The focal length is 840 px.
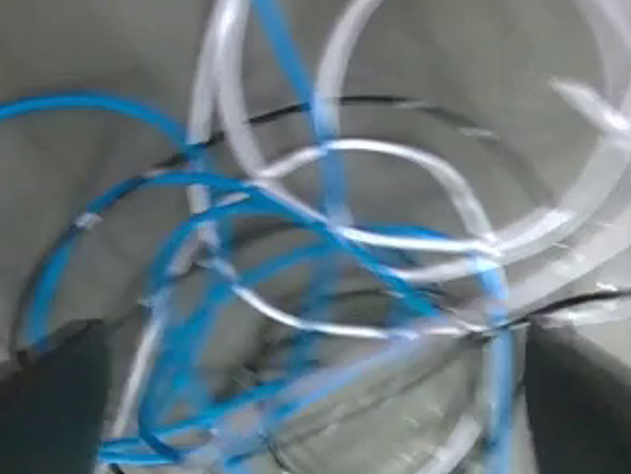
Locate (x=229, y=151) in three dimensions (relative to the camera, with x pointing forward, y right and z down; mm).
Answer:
(152, -16, -15)

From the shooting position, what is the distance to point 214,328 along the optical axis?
0.545 ft

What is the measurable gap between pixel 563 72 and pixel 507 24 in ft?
0.054

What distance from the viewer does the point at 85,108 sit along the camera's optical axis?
142 millimetres

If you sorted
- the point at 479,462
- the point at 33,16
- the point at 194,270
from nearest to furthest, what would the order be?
the point at 33,16
the point at 194,270
the point at 479,462

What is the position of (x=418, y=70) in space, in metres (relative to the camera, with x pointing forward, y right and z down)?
(0.156, 0.019, -0.031)

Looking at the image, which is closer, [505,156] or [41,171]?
[41,171]

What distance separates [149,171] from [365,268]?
0.048 meters

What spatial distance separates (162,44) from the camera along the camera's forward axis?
0.463 ft

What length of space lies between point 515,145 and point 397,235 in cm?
3.0

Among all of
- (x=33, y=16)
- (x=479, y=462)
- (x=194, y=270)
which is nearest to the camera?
(x=33, y=16)

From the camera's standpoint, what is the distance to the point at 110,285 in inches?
6.15

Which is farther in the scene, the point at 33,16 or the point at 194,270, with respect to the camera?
the point at 194,270

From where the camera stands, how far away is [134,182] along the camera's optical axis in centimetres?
14.9

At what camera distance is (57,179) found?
14.5cm

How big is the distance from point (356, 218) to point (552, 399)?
5.9 cm

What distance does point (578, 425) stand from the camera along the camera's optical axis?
0.353 ft

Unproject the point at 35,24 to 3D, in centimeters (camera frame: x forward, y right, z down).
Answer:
(13.4, -4.5, -3.4)

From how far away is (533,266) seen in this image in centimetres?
18.3

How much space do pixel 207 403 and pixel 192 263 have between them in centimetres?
3.2

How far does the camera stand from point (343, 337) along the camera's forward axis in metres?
0.176

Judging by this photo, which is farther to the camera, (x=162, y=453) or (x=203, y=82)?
(x=162, y=453)

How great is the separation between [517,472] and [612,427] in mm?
119
